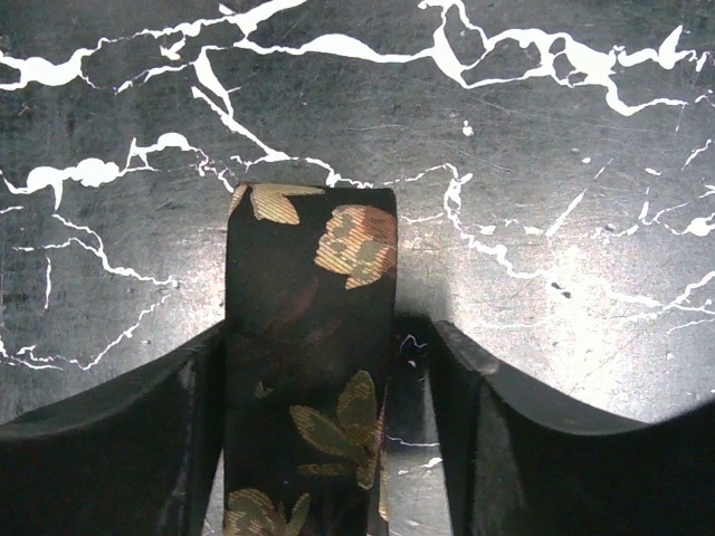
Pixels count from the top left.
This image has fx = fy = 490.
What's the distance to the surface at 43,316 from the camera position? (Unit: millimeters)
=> 152 millimeters.
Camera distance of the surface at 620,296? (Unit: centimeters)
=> 15.5 centimeters.
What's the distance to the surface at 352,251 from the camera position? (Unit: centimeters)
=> 10.9 centimeters.
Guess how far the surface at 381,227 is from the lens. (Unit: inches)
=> 4.4 inches.
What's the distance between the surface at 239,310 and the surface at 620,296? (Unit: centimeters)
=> 12.1 centimeters.
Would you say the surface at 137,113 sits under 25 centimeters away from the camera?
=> Yes.
